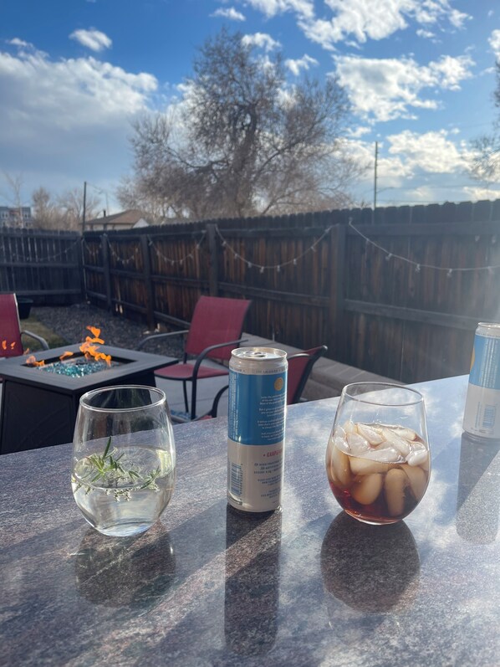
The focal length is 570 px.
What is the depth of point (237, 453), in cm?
53.6
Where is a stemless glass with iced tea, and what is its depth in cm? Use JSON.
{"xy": [378, 451], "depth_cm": 51.8}
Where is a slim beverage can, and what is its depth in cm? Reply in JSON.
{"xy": [256, 428], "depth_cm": 52.6}
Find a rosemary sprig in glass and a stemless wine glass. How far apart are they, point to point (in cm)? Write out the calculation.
Rosemary sprig in glass: pixel (115, 474), depth ≈ 50.5 cm
Stemless wine glass: pixel (123, 458), depth ≈ 51.5 cm
Gap across the image ≈ 1.3 cm
Depth gap = 51.5 − 50.5 = 1.0 cm
Straight-line distance = √(gap across the image² + depth gap²) = √(1.3² + 1.0²) = 1.6 cm
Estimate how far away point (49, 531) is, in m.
0.518
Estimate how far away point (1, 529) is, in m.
0.524
